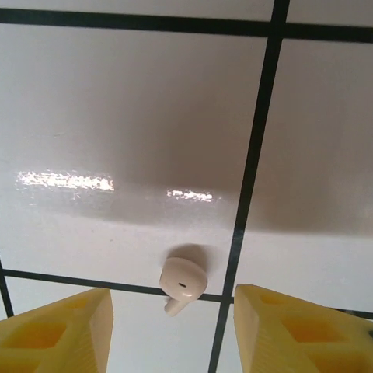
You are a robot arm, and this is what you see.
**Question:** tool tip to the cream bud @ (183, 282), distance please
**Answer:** 0.026m in a straight line.

